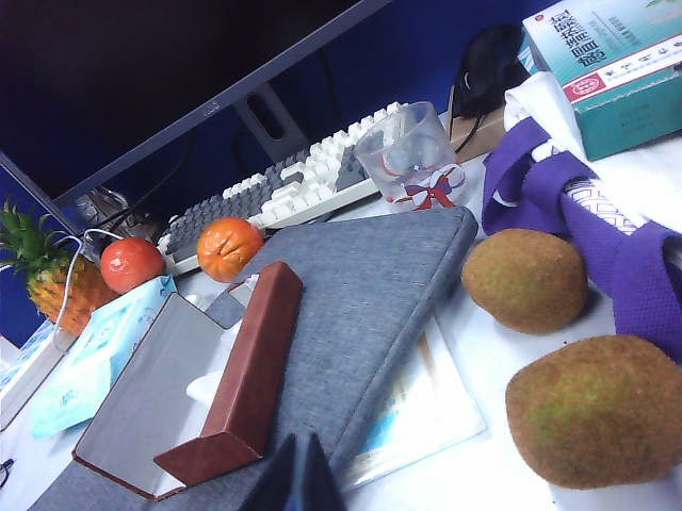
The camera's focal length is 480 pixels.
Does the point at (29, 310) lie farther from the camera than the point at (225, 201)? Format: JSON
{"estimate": true}
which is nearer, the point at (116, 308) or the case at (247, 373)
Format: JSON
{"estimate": "case at (247, 373)"}
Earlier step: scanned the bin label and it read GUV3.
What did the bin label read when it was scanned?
GUV3
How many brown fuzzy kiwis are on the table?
There are two kiwis.
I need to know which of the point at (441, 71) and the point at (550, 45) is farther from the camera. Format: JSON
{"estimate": "point at (441, 71)"}
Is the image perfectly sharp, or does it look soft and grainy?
It looks a bit soft and grainy, with a bluish cast.
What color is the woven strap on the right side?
The strap is purple.
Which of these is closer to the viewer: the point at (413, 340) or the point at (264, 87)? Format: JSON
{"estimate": "point at (413, 340)"}
